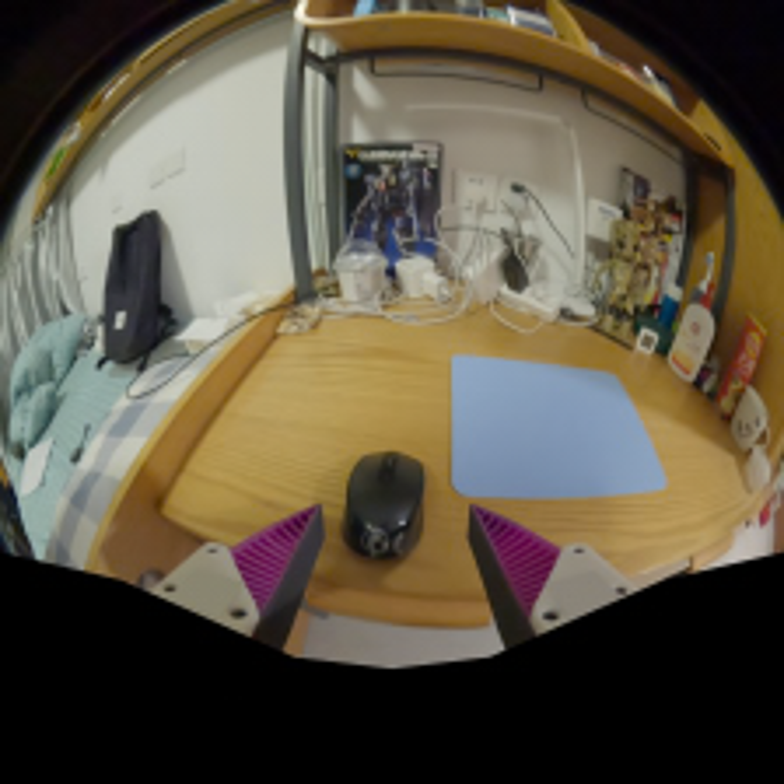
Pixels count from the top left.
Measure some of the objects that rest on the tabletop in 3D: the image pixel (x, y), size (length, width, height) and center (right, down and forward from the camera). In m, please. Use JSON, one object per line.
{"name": "black computer mouse", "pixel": [386, 488], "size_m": [0.089, 0.057, 0.031], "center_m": [-0.006, 0.090, 0.230]}

